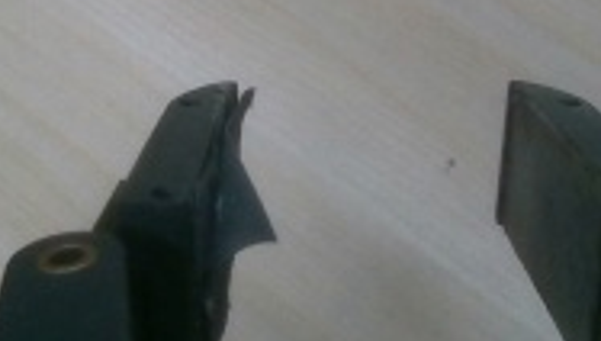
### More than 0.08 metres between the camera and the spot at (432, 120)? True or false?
true

